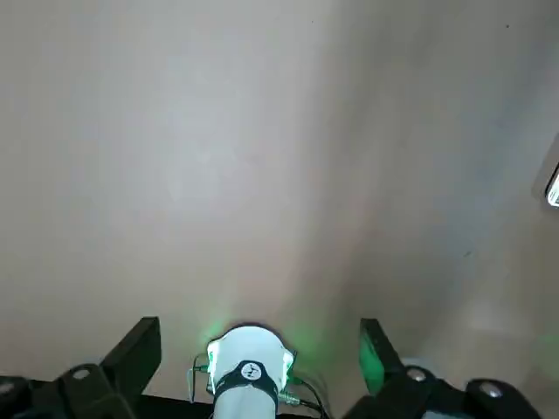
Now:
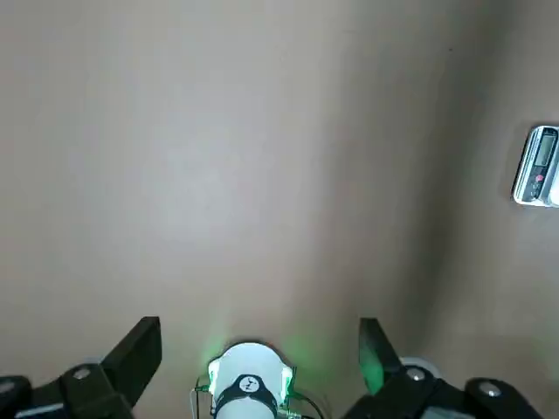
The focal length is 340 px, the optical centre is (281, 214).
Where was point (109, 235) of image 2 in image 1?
[107, 206]
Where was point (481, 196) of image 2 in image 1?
[511, 195]
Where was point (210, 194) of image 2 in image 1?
[221, 170]
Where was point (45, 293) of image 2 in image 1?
[37, 263]
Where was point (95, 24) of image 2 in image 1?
out of view
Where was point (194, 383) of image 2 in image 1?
[191, 362]
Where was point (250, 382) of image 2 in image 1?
[252, 369]
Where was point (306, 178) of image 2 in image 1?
[327, 161]
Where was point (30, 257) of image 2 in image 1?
[20, 224]
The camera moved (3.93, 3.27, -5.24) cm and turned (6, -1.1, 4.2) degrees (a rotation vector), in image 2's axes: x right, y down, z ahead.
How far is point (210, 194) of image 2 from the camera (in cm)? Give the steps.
In image 1: (221, 170)
Lens distortion: small
With the camera's turn undone = (221, 170) rotated by (-6, 1.1, -4.2) degrees = (226, 210)
Disparity in x = 226 - 210 = 16 px
Pixels from centre = 226 - 281 = -55 px
Depth = (focal length * move right - pixels from centre * move ahead) / disparity = (340 * 3.93 - (-55) * (-5.24)) / 16 = (1336.2 - 288.2) / 16 = 1048 / 16 = 65.5 cm
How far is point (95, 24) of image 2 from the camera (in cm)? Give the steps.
In image 1: out of view, so can't triangulate
Estimated depth: about 57.4 cm
